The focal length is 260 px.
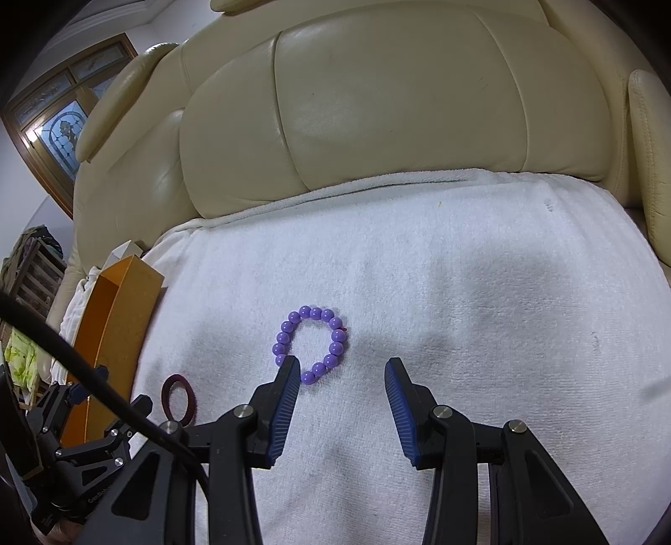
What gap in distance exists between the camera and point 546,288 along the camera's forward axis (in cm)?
14.4

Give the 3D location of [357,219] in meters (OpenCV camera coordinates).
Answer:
(0.017, -0.074, 0.244)

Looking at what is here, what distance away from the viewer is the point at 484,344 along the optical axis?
144 mm

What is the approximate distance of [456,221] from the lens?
204 mm

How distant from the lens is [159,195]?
0.382 metres

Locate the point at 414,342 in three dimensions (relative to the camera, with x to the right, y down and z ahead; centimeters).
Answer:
(4.9, 3.1, 16.3)

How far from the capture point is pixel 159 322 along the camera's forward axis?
0.884 ft

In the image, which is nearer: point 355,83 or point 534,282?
point 534,282

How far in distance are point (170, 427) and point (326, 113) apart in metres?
0.296

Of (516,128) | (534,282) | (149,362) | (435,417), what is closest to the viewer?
(435,417)

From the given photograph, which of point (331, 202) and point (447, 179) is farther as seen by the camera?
point (331, 202)

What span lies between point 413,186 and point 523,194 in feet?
0.396

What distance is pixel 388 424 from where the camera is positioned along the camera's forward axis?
0.139m

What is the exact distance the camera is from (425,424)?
0.073m

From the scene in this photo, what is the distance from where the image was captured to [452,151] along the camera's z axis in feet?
0.742

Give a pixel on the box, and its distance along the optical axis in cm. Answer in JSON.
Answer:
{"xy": [122, 310], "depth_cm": 23.7}

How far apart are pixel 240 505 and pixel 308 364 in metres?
0.134

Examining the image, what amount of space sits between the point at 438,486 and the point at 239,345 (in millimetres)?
189
